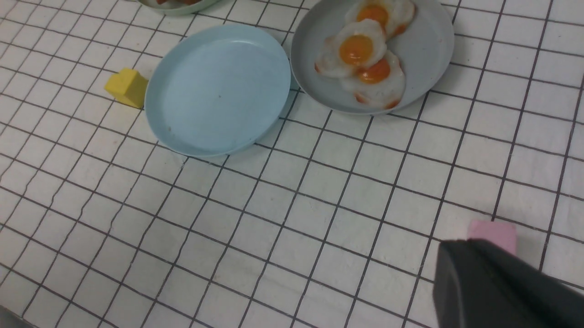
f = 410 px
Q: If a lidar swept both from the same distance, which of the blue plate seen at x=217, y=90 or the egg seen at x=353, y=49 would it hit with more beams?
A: the blue plate
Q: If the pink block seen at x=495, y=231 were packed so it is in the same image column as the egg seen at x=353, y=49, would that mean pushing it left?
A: yes
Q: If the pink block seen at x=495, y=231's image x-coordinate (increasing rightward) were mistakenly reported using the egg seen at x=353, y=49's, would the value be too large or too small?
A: too small
